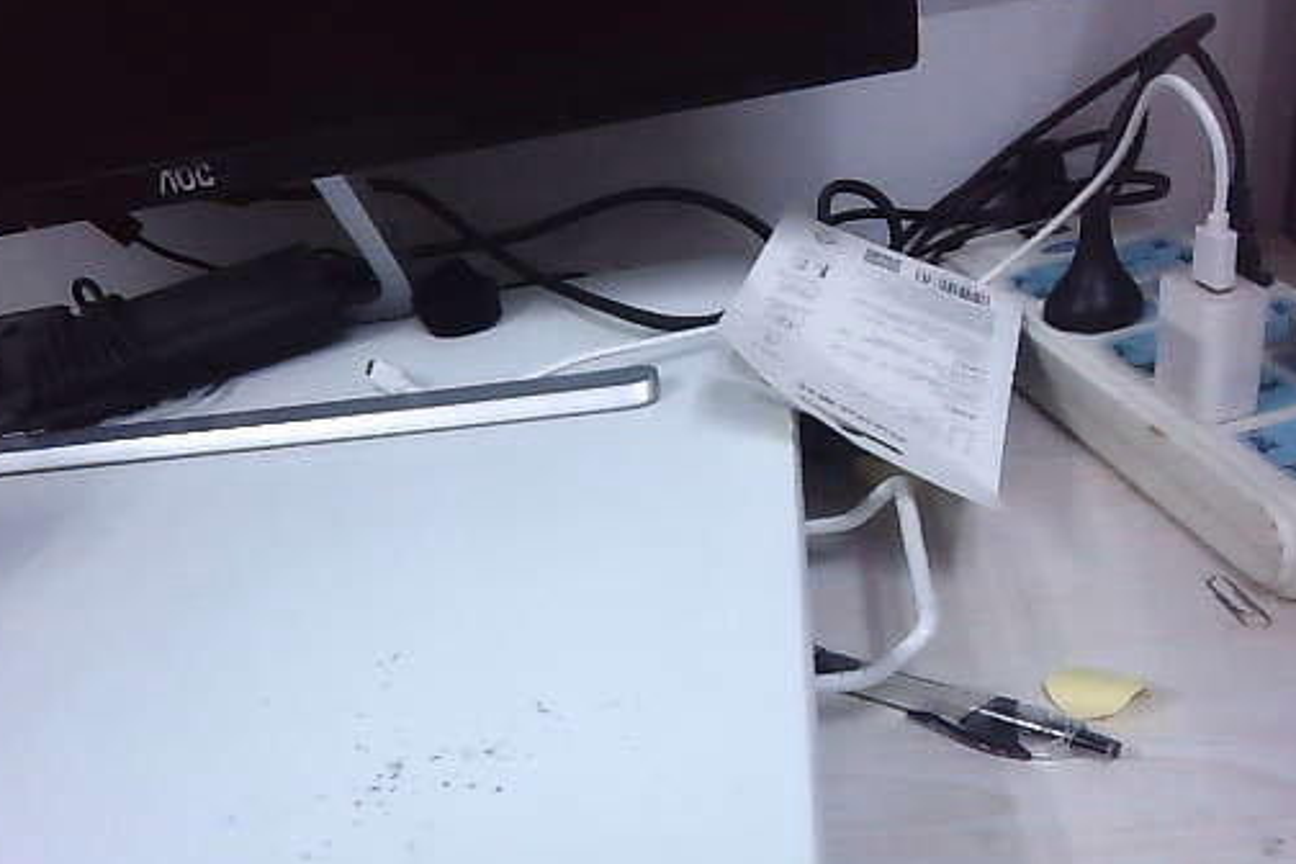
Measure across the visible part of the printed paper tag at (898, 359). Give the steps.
Physical size ~ 10.3 cm
Edges: (736, 295), (1008, 404)
Size in the image = sqrt((1008 - 736)**2 + (404 - 295)**2) = 293 px
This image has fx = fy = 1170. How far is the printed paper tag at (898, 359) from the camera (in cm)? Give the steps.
Depth = focal length * physical size / size in the image = 1170 * 10.3 / 293 = 41.1 cm
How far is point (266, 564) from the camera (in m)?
0.370
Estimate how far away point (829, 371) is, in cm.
38.8
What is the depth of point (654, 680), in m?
0.281
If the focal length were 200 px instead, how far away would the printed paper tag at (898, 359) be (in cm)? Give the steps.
Depth = focal length * physical size / size in the image = 200 * 10.3 / 293 = 7.0 cm
